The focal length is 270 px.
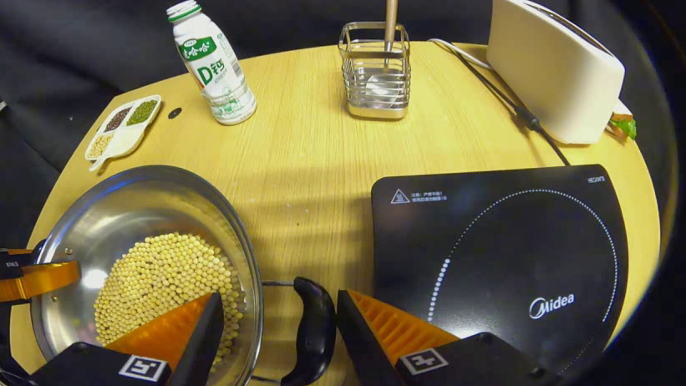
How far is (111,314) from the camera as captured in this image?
0.167m

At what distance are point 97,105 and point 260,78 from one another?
52.0 cm

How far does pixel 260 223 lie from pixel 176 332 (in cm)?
17.2

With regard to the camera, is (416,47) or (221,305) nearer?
(221,305)

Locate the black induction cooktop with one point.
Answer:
(508, 249)

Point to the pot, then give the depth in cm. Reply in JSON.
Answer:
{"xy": [130, 206], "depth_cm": 20.4}

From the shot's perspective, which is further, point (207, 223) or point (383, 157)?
point (383, 157)

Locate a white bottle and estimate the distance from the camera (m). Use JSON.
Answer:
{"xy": [210, 63], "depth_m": 0.252}

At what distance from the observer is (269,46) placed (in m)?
0.524

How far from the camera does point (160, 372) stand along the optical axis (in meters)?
0.053

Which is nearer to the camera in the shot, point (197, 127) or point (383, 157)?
point (383, 157)

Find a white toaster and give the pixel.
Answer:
(553, 69)

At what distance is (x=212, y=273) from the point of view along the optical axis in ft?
0.651

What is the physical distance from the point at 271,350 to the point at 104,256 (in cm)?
20.3

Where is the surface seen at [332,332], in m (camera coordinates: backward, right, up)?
(-0.131, -0.001, -0.086)

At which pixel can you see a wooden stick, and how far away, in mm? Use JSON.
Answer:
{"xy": [392, 9], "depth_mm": 265}

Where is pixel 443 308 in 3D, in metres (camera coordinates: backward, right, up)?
(-0.151, 0.069, -0.082)

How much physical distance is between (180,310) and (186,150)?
297 mm

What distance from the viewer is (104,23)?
0.302 m

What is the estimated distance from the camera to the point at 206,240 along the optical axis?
214mm

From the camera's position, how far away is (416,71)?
0.383 meters

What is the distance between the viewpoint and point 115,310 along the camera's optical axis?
0.170m
